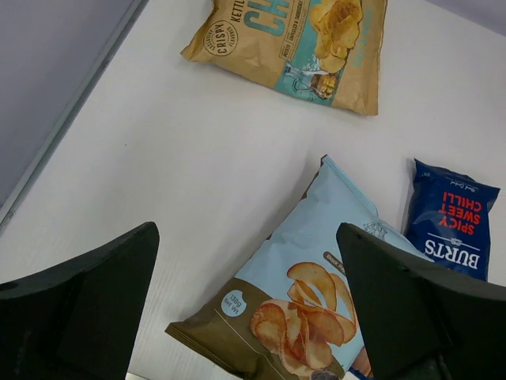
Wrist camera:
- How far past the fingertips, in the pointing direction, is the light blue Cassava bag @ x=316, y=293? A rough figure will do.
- 43 millimeters
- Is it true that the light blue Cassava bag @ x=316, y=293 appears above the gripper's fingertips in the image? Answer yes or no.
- no
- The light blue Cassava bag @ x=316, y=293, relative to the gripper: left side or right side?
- right
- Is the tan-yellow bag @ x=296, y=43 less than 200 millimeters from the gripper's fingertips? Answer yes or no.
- no
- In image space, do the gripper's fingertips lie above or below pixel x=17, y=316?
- above
